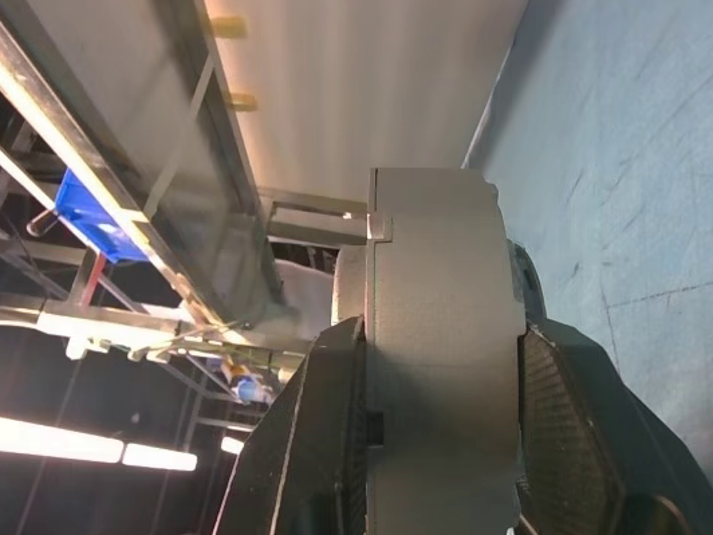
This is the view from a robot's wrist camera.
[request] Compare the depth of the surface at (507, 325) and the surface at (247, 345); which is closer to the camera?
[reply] The surface at (507, 325).
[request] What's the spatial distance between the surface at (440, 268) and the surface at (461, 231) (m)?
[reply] About 0.009 m.
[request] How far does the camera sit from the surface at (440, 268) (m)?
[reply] About 0.092 m.
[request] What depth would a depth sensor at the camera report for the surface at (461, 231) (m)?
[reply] About 0.096 m.
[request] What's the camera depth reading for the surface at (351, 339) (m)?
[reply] About 0.084 m.
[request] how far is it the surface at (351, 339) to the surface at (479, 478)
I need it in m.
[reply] About 0.032 m.
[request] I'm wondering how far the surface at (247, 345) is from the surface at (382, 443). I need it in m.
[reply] About 0.903 m.
